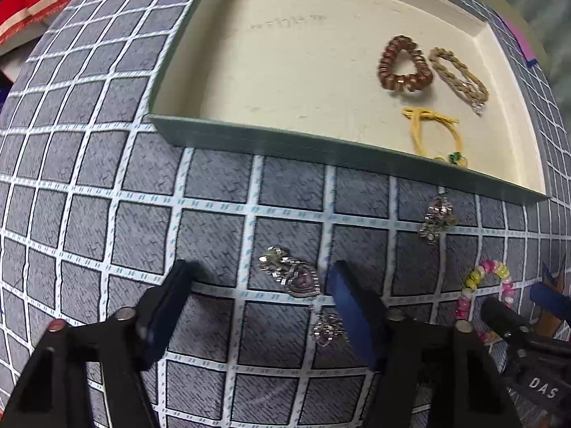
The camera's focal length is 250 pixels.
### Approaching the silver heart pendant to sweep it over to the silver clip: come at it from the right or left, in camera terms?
left

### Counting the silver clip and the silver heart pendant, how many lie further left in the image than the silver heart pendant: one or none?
none

